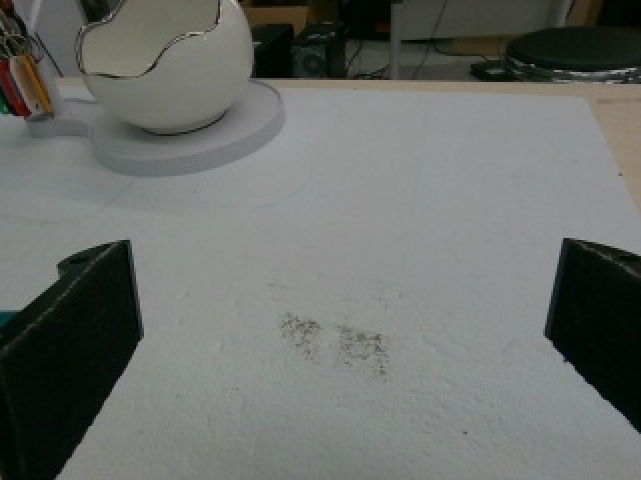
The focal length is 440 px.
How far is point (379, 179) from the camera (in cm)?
29.4
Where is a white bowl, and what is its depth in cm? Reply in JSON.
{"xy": [165, 55], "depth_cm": 28.5}
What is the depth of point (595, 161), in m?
0.286
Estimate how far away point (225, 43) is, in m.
0.304
